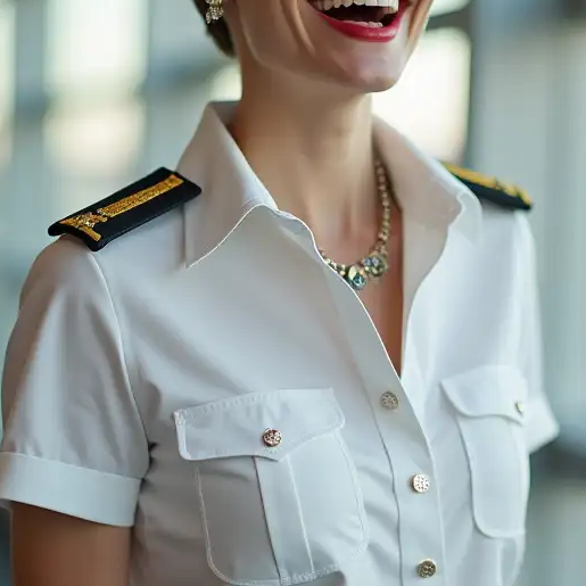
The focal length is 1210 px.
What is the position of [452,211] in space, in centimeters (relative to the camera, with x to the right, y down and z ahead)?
(18, -9, 133)

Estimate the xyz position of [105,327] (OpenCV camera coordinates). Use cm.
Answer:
(-18, 3, 115)

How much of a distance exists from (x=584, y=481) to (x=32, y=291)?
111 centimetres

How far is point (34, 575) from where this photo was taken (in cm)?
117

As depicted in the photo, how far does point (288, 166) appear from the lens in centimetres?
133

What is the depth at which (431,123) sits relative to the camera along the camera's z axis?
2.39 metres

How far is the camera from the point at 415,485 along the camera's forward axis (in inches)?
47.1

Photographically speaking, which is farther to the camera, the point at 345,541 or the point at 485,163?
the point at 485,163

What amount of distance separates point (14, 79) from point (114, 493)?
4.50m

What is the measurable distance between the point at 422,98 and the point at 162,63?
1158mm

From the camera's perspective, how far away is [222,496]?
3.87ft

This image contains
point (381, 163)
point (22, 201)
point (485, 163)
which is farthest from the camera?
point (22, 201)

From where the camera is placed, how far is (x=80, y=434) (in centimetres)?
116

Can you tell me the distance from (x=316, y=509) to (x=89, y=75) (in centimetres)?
356

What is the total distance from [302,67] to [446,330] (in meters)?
0.33

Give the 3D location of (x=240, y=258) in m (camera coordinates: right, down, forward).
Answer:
(-0.05, -0.04, 1.24)

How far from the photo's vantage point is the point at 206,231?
1242 mm

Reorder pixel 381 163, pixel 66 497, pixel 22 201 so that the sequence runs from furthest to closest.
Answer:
1. pixel 22 201
2. pixel 381 163
3. pixel 66 497

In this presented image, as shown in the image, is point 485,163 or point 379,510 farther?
point 485,163

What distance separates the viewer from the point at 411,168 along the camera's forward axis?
54.3 inches

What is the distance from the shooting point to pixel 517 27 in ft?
6.10

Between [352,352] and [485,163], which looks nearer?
[352,352]

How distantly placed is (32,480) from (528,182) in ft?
3.41
